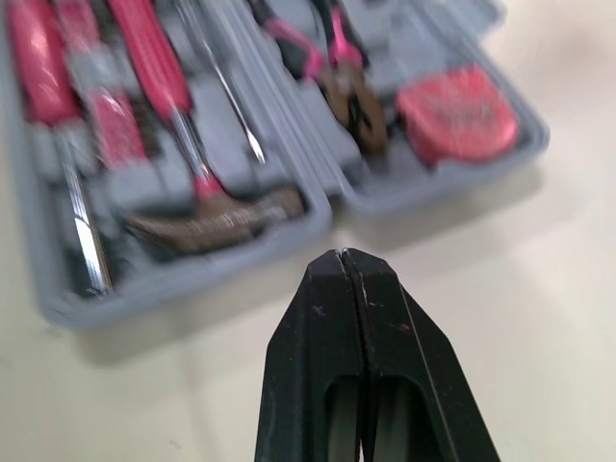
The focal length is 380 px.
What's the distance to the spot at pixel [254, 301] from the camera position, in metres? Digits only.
0.162

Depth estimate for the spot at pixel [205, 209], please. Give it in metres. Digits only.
0.161

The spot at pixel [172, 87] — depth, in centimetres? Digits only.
18.7

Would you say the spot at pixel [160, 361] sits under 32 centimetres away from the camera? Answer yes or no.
yes

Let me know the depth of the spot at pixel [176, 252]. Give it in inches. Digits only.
6.1

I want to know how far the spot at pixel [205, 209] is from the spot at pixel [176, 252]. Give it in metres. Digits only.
0.022

